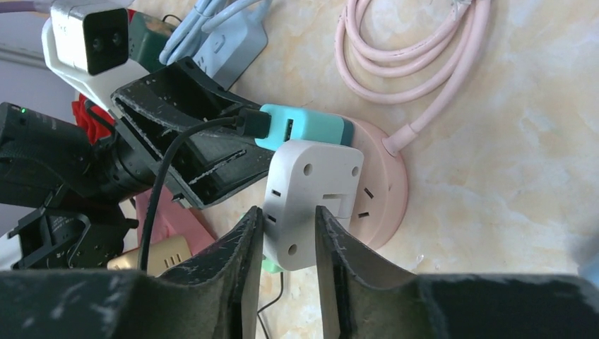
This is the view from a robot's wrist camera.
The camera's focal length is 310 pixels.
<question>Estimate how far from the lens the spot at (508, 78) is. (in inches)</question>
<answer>approx. 6.4 in</answer>
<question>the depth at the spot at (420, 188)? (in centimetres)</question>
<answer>approx. 19.2 cm</answer>
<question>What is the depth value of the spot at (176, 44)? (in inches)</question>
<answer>approx. 13.0 in</answer>
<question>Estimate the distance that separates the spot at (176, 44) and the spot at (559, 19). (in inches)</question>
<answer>approx. 12.8 in</answer>
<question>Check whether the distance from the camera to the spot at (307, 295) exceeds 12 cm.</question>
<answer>yes</answer>
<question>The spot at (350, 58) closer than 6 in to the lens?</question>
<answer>no</answer>
